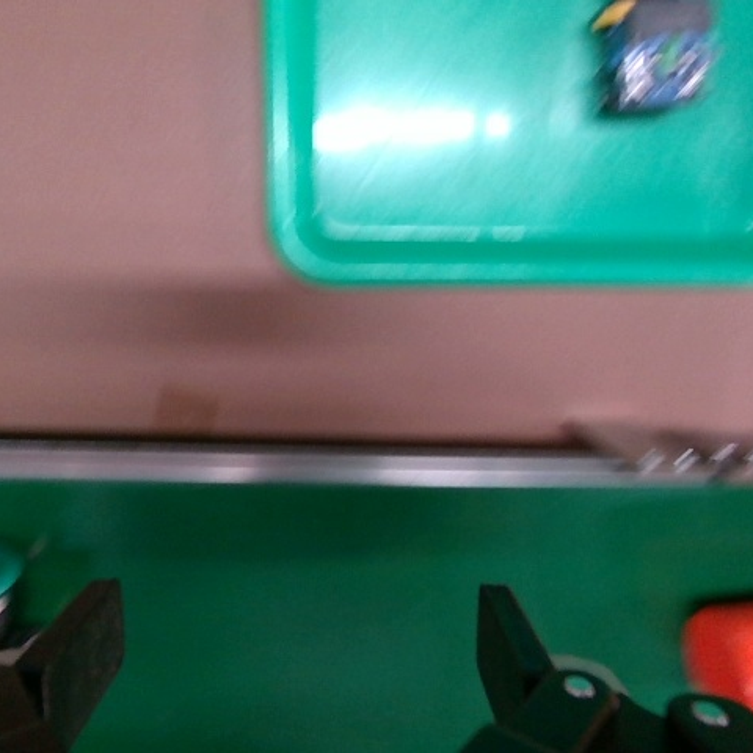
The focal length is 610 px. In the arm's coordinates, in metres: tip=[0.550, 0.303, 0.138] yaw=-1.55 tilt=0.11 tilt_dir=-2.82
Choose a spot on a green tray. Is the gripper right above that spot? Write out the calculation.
Green tray: pixel (444, 149)
Where the gripper would land: (309, 490)
Gap right in the picture ≈ 0.063 m
Gap up in the picture ≈ 0.134 m
Picture right, in the arm's axes = (cos(yaw), sin(yaw)) = (cos(-1.55), sin(-1.55)) = (0.021, -1.000)
Picture up, in the arm's axes = (-sin(yaw), cos(yaw)) = (1.000, 0.021)
Move = gap right × picture right + gap up × picture up = 0.063 × (0.021, -1.000) + 0.134 × (1.000, 0.021) = (0.135, -0.060) m
Target = tip + move = (0.550, 0.303) + (0.135, -0.060) = (0.685, 0.243) m
Distance to move = √(0.135² + (-0.060)²) = 0.148 m
Lined up (within 0.02 m)? 0.148 ≥ 0.02, so no
